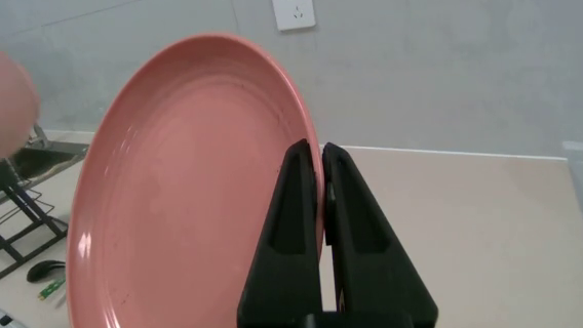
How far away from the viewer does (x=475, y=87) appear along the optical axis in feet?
1.912

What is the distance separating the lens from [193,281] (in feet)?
0.518

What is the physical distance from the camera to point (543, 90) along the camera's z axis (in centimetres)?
53.9

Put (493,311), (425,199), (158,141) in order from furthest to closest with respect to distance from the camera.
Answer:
(425,199)
(493,311)
(158,141)

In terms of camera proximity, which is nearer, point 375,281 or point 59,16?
point 375,281

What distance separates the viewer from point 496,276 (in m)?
0.393

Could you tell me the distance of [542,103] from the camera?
54.9cm

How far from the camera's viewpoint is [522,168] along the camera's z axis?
551mm

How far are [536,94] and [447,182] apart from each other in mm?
207

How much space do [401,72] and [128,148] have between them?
0.554 metres

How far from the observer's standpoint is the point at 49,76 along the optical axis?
120.8 centimetres

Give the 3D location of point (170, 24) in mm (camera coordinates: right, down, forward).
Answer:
(-297, -343, 812)

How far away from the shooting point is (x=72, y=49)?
1.053 metres

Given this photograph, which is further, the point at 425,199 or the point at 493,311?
the point at 425,199

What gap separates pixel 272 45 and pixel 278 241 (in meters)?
0.692

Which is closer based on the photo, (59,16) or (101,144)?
(101,144)

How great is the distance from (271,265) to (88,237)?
0.521 feet

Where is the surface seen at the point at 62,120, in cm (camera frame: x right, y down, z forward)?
(-95.0, -18.0, 136.7)

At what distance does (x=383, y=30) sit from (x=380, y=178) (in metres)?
0.271

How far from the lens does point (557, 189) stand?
490mm

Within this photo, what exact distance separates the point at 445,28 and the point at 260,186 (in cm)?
54.3

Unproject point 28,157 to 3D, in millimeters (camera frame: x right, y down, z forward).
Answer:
(-952, -24, 1193)

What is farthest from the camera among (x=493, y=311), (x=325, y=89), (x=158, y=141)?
(x=325, y=89)
